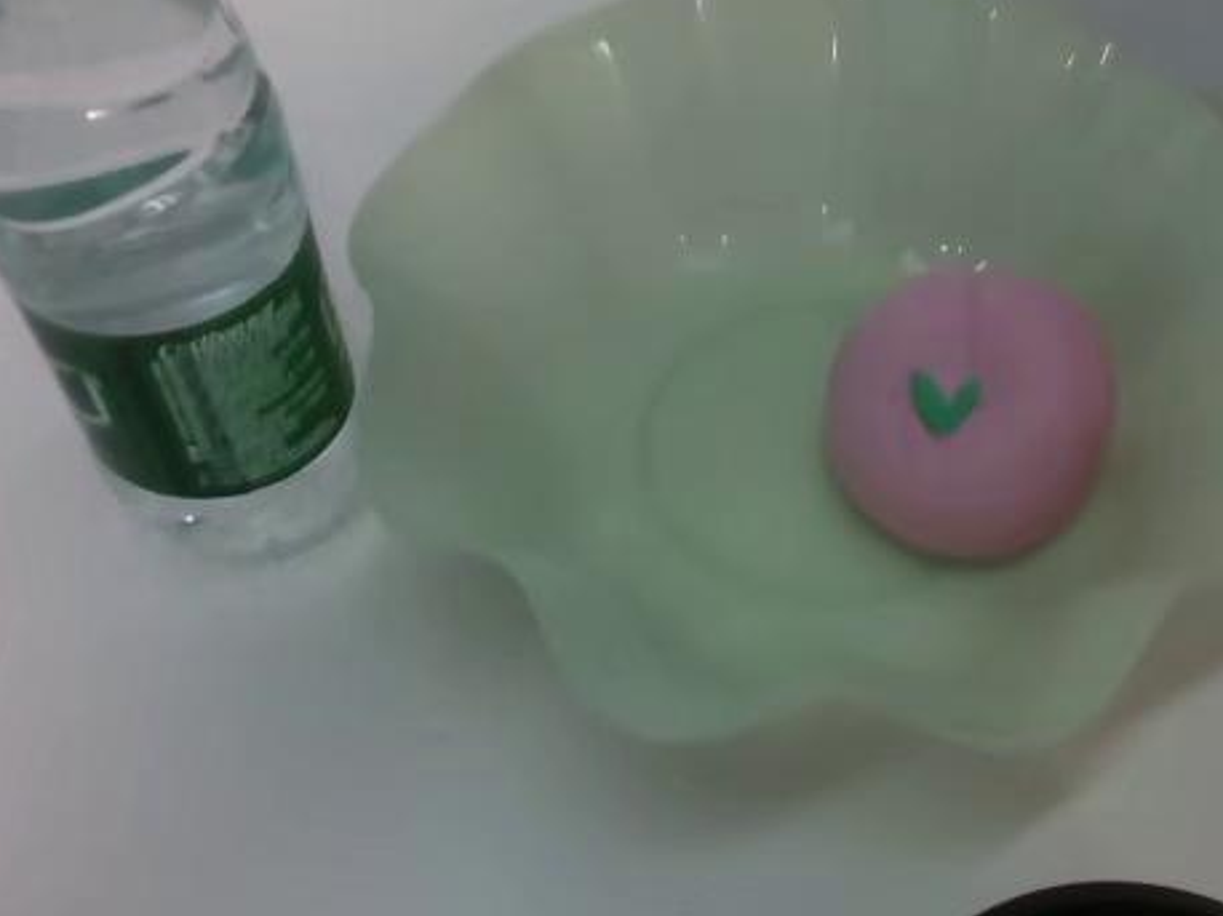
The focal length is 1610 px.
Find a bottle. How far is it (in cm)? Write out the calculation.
Pixel: (113, 142)
Edge pixels: (4, 275), (299, 191)
Span in pixels = sqrt((299 - 4)^2 + (275 - 191)^2) = 307 px
Real span: about 5.5 cm
Depth = focal length * real span / span in pixels = 1610 * 5.5 / 307 = 28.8 cm
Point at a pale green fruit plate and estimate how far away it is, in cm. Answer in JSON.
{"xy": [626, 255], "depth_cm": 40.8}
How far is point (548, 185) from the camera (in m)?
0.390
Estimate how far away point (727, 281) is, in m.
0.419
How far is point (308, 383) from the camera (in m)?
0.339
